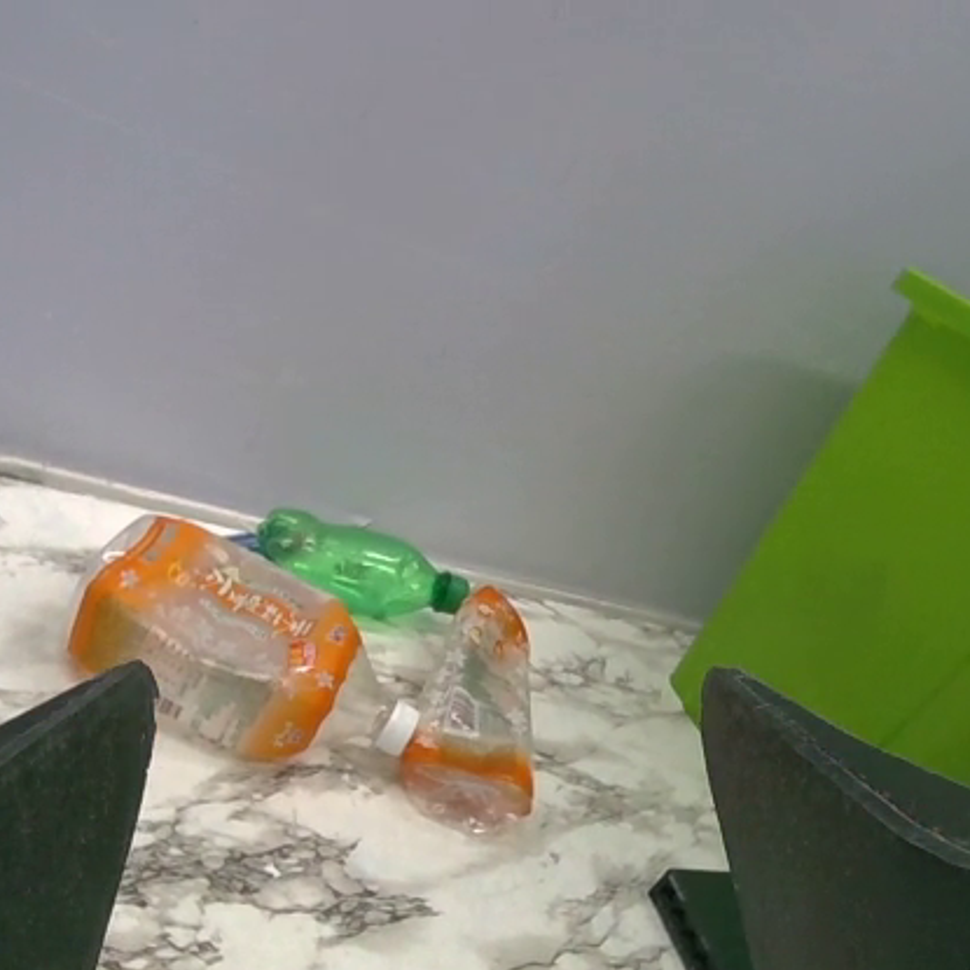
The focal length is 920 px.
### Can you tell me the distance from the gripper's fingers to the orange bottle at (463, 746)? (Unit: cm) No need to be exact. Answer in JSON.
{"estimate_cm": 42}

